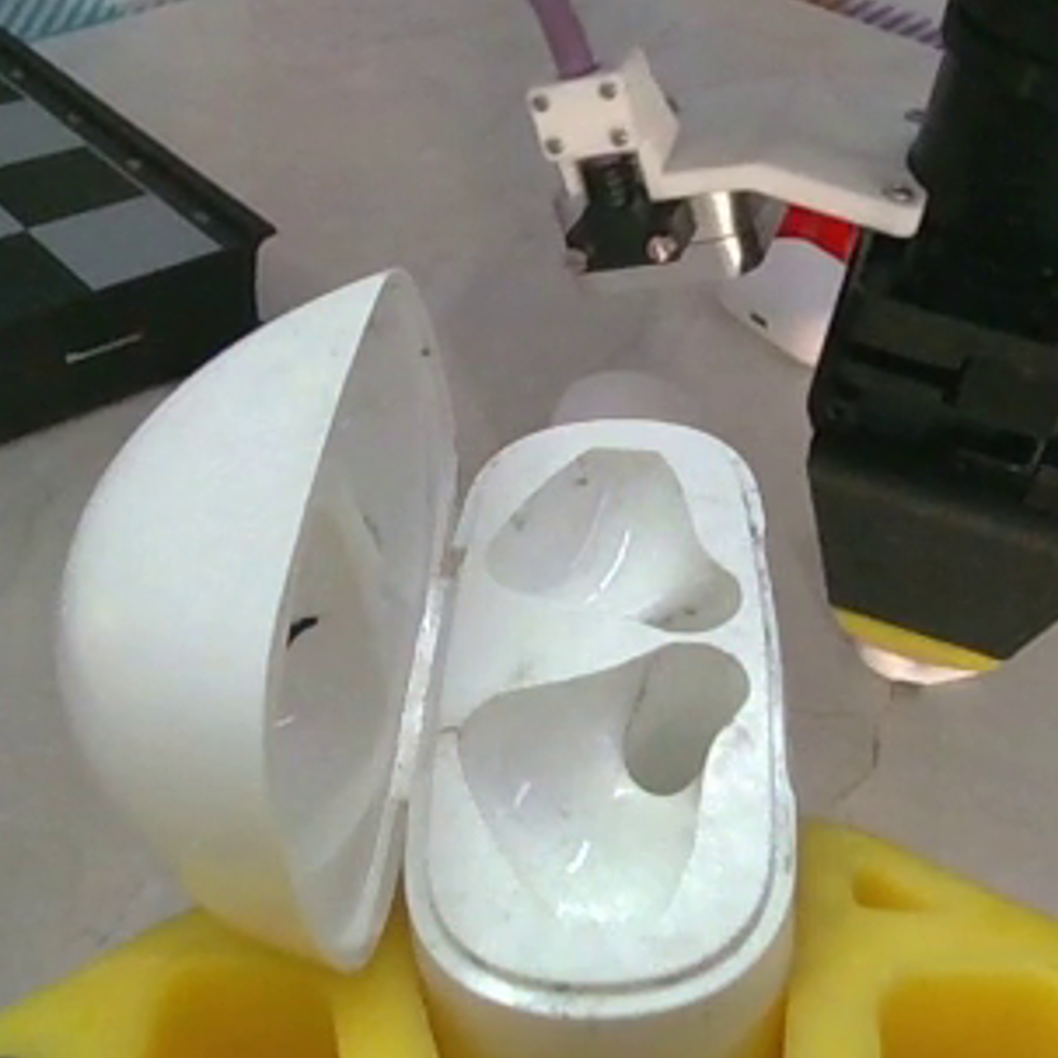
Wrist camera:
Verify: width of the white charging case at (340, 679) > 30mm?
yes
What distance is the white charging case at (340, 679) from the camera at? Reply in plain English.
From where the picture was taken, the white charging case at (340, 679) is about 69mm away.
